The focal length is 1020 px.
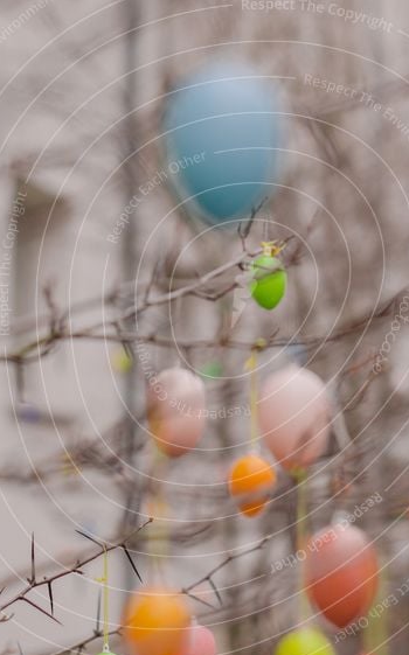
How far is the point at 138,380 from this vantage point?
2.85 ft

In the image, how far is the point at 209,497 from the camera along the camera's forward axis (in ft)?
2.86

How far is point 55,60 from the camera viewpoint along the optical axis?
880mm

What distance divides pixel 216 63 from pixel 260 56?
0.04m

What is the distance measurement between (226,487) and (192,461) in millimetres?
36

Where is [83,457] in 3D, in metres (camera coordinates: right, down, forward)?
(-0.10, 0.11, 0.87)

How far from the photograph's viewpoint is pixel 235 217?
84 centimetres

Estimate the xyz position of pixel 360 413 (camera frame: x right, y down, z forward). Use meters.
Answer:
(0.14, 0.08, 0.88)

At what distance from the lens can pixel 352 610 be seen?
2.66 feet

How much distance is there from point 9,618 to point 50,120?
1.35ft

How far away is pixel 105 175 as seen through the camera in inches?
34.6

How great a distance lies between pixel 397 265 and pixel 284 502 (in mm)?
228

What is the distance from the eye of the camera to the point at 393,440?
88 cm

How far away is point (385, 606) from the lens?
2.82ft

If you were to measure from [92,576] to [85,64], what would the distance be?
0.43 metres

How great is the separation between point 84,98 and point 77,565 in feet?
1.29

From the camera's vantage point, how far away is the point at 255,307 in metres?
0.88

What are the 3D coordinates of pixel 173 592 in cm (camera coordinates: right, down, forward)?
(-3, 22, 85)
